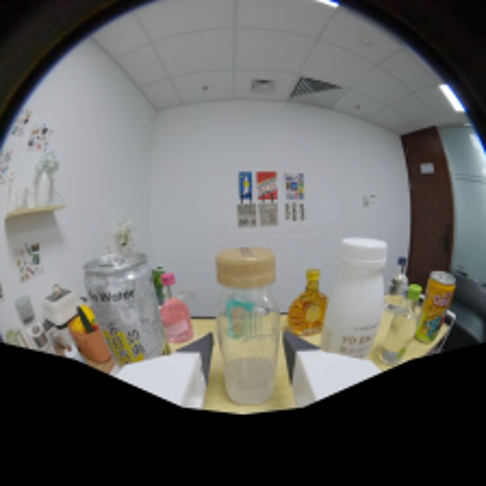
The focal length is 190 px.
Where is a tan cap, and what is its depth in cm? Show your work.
Location: (235, 267)
Endpoints: (218, 267), (274, 267)
Span in the image = 274 - 218 = 56 px
Physical span ≈ 3.4 cm
Depth = focal length · physical span / span in the image = 190 · 3.4 / 56 = 11.5 cm
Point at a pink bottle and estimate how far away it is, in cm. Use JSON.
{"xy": [176, 317], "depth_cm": 22.3}
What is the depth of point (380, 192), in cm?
193.6
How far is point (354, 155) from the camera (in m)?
1.848
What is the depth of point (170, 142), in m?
1.749
